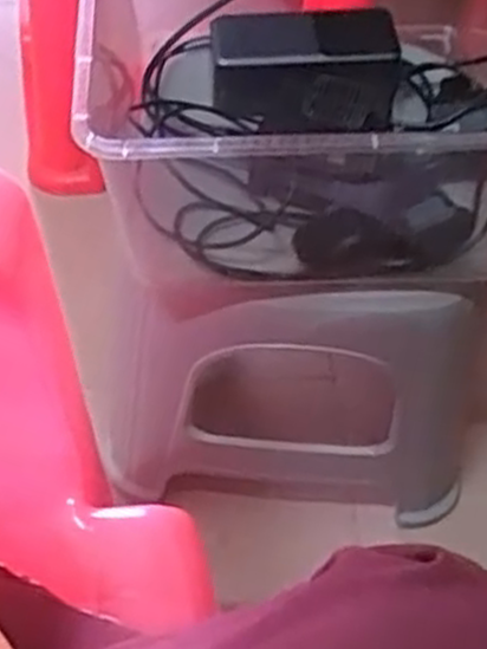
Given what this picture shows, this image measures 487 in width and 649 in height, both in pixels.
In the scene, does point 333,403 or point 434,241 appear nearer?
point 434,241

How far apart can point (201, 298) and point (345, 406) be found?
39.6 centimetres

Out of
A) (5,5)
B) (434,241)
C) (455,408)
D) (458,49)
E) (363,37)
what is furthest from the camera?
(5,5)

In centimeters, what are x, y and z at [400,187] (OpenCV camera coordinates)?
(10.8, -9.5, 63.8)

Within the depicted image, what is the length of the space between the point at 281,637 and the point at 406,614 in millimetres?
37

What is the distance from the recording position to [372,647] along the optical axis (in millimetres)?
260

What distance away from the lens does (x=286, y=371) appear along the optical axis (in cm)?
88.6

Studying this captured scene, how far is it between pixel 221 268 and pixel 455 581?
0.333 metres

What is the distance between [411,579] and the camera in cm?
28.0

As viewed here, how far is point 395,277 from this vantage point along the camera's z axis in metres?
0.590

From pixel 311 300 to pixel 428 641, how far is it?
35.0 centimetres

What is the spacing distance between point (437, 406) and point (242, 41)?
0.400 m

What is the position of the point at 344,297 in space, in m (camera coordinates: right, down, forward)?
(0.065, -0.018, 0.594)

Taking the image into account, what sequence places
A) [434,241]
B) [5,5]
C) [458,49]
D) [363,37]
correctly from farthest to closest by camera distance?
1. [5,5]
2. [458,49]
3. [363,37]
4. [434,241]

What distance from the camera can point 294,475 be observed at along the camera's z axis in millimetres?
773

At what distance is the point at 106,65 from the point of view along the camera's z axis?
2.287 ft

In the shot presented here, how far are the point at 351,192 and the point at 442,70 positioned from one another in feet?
0.407

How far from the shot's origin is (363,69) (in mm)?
647

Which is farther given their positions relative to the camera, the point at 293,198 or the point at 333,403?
the point at 333,403

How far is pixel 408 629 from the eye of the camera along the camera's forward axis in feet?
0.866

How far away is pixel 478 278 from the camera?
595mm

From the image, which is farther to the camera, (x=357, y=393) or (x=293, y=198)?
(x=357, y=393)

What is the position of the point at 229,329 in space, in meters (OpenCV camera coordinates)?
(-0.009, 0.003, 0.622)
